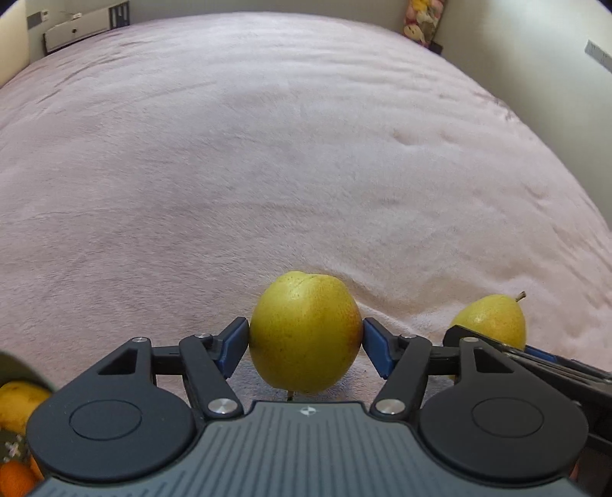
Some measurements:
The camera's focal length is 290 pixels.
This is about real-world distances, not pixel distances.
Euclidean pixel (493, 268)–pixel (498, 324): 15.0 centimetres.
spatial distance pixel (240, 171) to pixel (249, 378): 20.5 centimetres.
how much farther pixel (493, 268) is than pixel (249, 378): 8.3 centimetres.
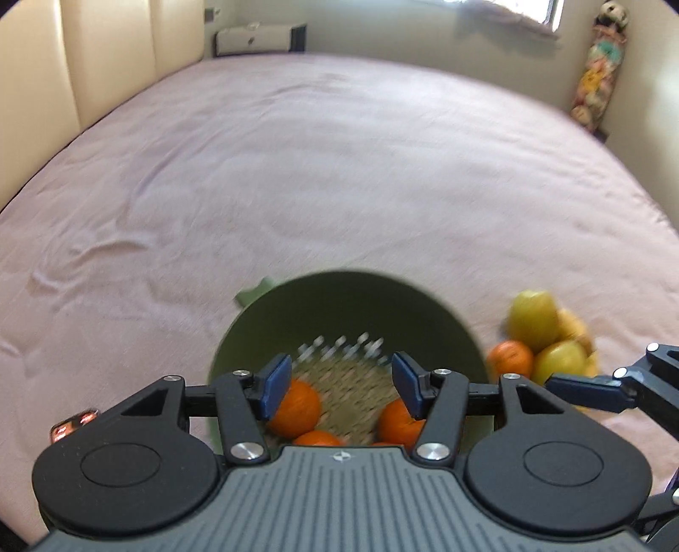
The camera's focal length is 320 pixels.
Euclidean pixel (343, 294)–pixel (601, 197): 76.9 centimetres.
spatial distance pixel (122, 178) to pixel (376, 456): 62.4 centimetres.
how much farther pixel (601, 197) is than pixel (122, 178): 11.7 centimetres.
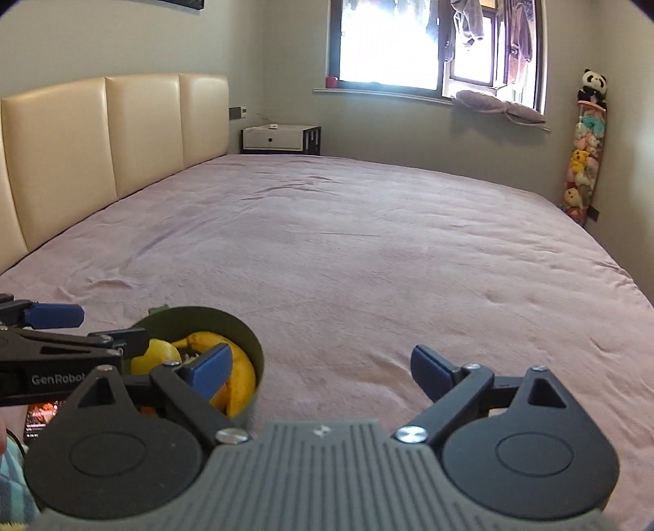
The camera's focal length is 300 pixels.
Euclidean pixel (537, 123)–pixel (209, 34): 231.2 centimetres.
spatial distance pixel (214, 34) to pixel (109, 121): 101.9 centimetres.
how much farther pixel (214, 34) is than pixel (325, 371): 94.6 centimetres.
